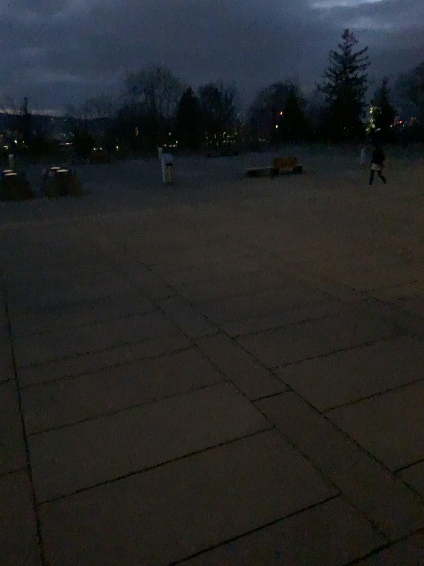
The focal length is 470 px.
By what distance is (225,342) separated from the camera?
4.77m

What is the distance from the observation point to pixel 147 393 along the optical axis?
391cm

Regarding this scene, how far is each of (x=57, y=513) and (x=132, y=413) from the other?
1009mm

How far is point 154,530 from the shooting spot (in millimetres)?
2598

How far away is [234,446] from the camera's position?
3.23 meters

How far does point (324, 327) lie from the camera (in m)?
4.94

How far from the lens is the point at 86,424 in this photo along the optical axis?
350 cm

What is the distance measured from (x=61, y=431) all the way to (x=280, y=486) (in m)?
1.62

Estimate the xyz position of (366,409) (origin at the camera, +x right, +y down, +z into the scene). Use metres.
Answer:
(1.19, 1.01, 3.59)

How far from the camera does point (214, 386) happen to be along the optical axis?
157 inches

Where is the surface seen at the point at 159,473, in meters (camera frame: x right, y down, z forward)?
(-0.33, 1.25, 3.00)

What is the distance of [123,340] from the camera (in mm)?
4898

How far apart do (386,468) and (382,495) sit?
24 centimetres

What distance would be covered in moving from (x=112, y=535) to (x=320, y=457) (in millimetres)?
1379

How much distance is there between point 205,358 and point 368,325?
1782mm

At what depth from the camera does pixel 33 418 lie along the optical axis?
360cm

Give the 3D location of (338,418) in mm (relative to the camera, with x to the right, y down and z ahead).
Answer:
(944, 1049, 3502)
